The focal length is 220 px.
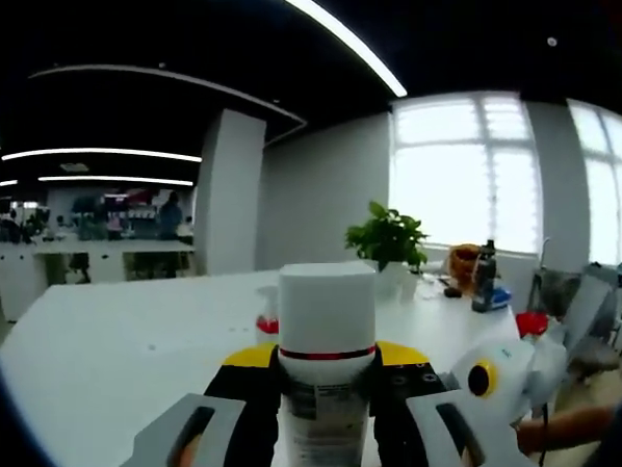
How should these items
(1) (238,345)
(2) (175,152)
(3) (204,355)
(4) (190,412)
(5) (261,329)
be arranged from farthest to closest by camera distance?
(2) (175,152), (1) (238,345), (3) (204,355), (5) (261,329), (4) (190,412)

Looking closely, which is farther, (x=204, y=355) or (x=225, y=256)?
(x=225, y=256)

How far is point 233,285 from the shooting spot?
84.2cm

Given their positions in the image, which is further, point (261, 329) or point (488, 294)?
point (488, 294)

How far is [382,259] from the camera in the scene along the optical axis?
32.00 inches

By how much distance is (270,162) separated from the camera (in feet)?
13.39

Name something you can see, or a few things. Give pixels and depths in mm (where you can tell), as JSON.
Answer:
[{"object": "tall white bottle", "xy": [326, 340], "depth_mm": 83}, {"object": "held bottle", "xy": [328, 319], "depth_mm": 83}, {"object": "potted plant", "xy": [390, 240], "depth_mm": 840}, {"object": "counter", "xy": [111, 334]}, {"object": "window", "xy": [465, 169]}]

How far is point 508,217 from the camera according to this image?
4.759 feet

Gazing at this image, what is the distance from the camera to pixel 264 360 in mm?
86

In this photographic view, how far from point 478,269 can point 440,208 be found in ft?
5.35

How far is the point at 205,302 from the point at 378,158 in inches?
96.62

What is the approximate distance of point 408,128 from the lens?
7.215 ft

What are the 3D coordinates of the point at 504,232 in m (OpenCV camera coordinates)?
(1.816, -0.038, 1.475)

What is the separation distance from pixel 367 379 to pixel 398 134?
2.73 meters

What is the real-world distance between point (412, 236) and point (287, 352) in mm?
880

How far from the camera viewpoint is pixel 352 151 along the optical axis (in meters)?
2.75

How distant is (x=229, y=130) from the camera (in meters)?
2.61

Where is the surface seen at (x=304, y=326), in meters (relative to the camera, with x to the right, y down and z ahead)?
(-0.003, 0.038, 0.084)
